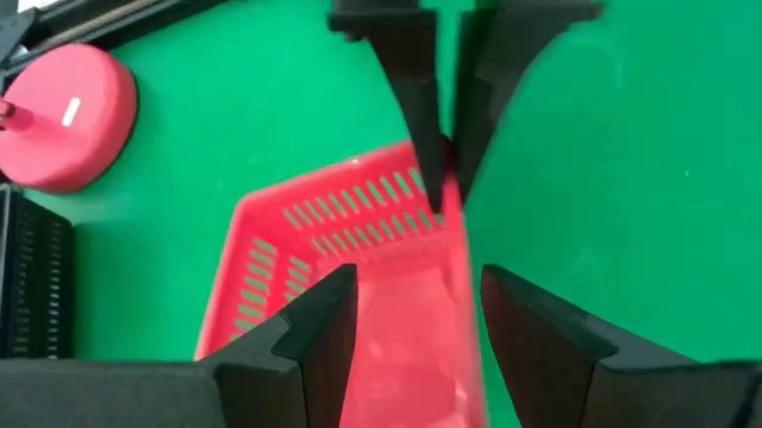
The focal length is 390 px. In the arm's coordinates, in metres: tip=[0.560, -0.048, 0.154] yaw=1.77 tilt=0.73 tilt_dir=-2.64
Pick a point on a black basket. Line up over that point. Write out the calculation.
Black basket: pixel (38, 233)
Going straight down, the gripper lands at: (461, 322)
Offset right in the picture ≈ -0.321 m
Offset up in the picture ≈ 0.072 m
Picture right, in the arm's axes = (cos(yaw), sin(yaw)) = (cos(1.77), sin(1.77)) = (-0.198, 0.980)
Picture up, in the arm's axes = (-sin(yaw), cos(yaw)) = (-0.980, -0.198)
Move = offset right · picture right + offset up · picture up = -0.321 · (-0.198, 0.980) + 0.072 · (-0.980, -0.198) = (-0.007, -0.329) m
New position = tip + move = (0.560, -0.048) + (-0.007, -0.329) = (0.553, -0.377) m
Distance to move = √((-0.007)² + (-0.329)²) = 0.329 m
Already lined up (within 0.02 m)? 0.329 ≥ 0.02, so no
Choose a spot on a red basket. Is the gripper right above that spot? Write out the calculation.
Red basket: pixel (348, 214)
Going straight down, the gripper lands at: (461, 322)
Offset right in the picture ≈ -0.046 m
Offset up in the picture ≈ 0.048 m
Picture right, in the arm's axes = (cos(yaw), sin(yaw)) = (cos(1.77), sin(1.77)) = (-0.198, 0.980)
Picture up, in the arm's axes = (-sin(yaw), cos(yaw)) = (-0.980, -0.198)
Move = offset right · picture right + offset up · picture up = -0.046 · (-0.198, 0.980) + 0.048 · (-0.980, -0.198) = (-0.038, -0.055) m
New position = tip + move = (0.560, -0.048) + (-0.038, -0.055) = (0.522, -0.103) m
Distance to move = √((-0.038)² + (-0.055)²) = 0.067 m
Lined up (within 0.02 m)? 0.067 ≥ 0.02, so no
